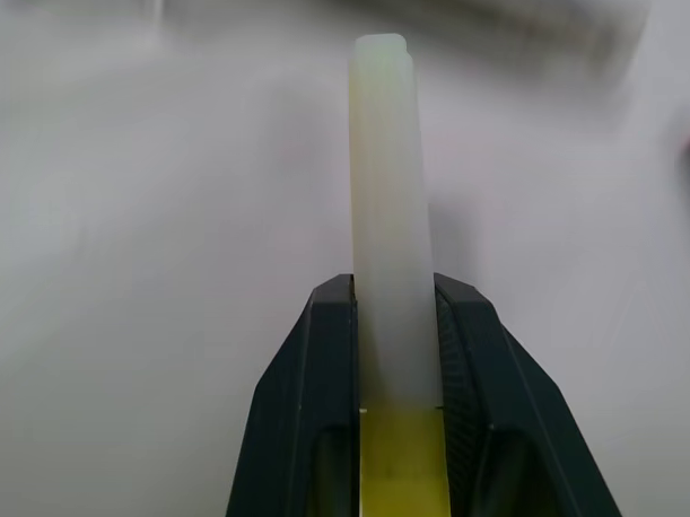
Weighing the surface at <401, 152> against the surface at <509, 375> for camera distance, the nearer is the surface at <509, 375>.
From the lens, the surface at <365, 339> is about 78 mm away.
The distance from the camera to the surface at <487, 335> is 69 mm.
